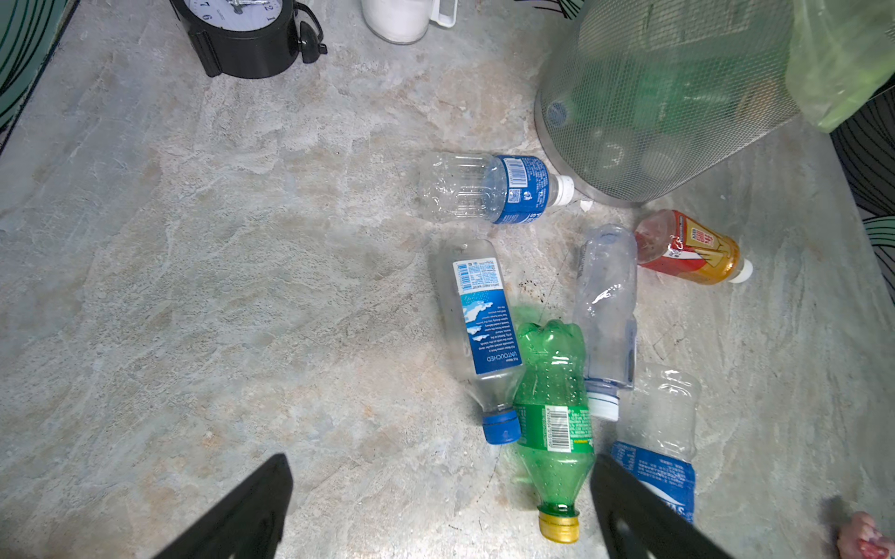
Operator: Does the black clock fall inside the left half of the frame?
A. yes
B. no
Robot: A. yes
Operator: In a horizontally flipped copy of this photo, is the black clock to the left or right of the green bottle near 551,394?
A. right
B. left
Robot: A. right
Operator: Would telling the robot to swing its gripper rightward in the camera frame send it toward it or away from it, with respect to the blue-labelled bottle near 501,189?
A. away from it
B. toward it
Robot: B. toward it
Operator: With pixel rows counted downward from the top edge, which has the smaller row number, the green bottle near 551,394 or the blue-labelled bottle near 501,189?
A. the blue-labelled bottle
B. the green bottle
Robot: A. the blue-labelled bottle
